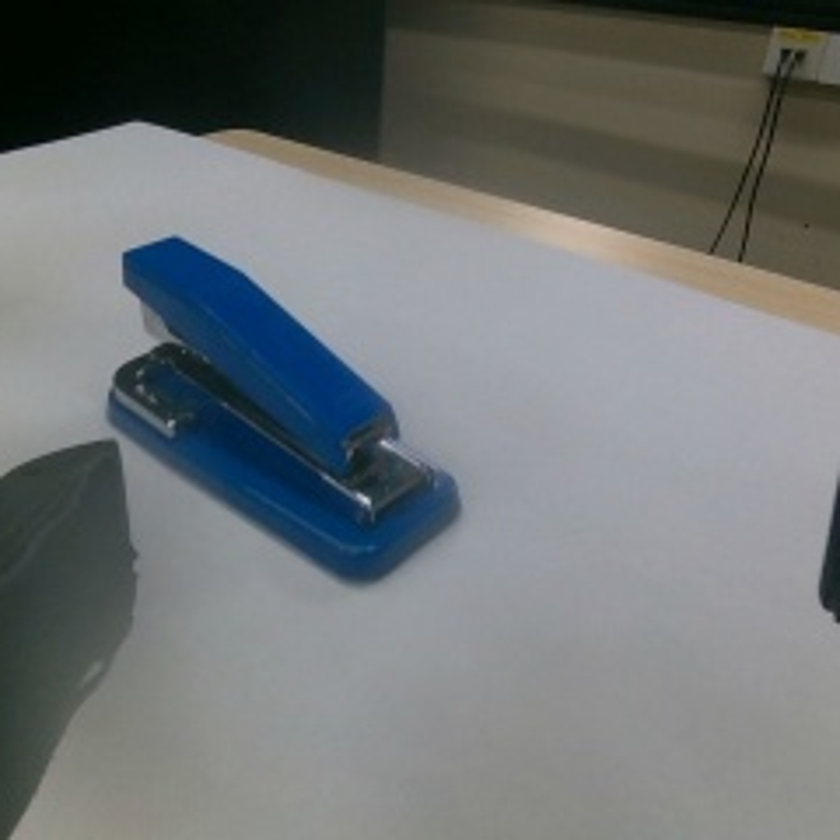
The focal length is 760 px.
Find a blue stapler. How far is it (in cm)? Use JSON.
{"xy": [243, 400], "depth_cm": 24.2}
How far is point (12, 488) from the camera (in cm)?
7.1
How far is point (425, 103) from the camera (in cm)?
164.1
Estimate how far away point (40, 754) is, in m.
0.065
